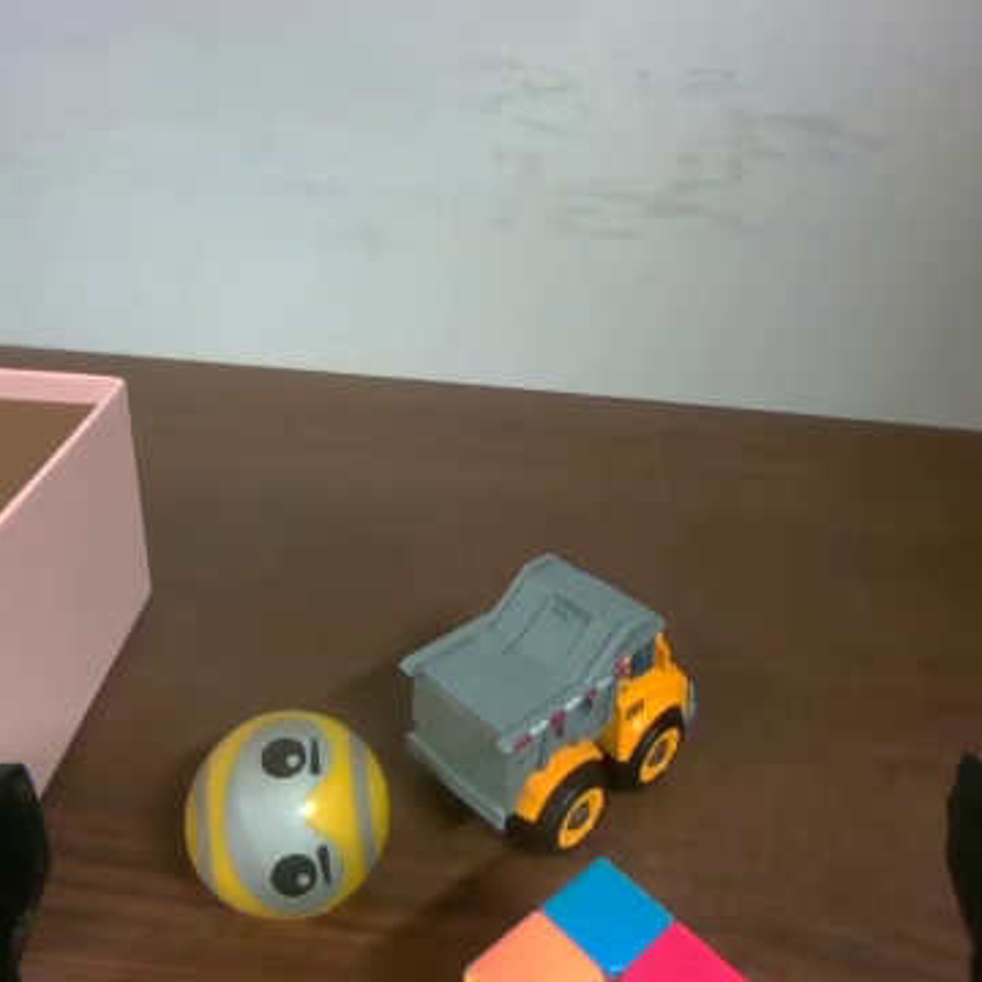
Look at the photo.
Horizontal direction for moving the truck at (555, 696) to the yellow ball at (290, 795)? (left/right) Left.
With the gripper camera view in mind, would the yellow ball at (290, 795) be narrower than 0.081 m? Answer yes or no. Yes.
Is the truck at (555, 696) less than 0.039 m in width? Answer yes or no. No.
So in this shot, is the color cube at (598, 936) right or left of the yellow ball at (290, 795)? Right.
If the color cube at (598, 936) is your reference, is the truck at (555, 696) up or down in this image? Up.
